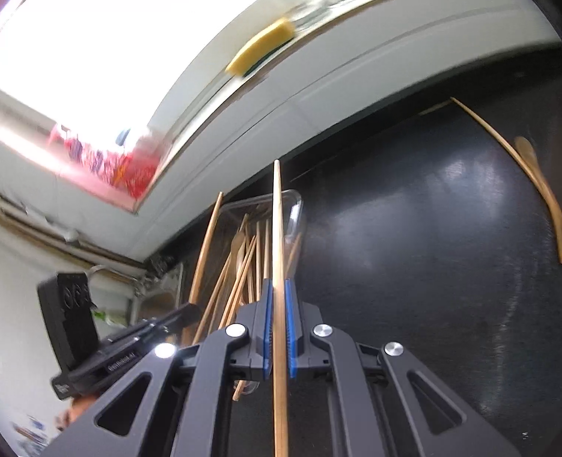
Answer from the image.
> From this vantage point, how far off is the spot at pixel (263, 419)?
25 centimeters
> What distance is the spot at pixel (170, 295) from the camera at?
55 centimeters
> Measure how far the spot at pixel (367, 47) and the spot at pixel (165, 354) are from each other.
33 centimeters
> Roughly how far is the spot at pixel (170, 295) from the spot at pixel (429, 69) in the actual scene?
73 centimeters
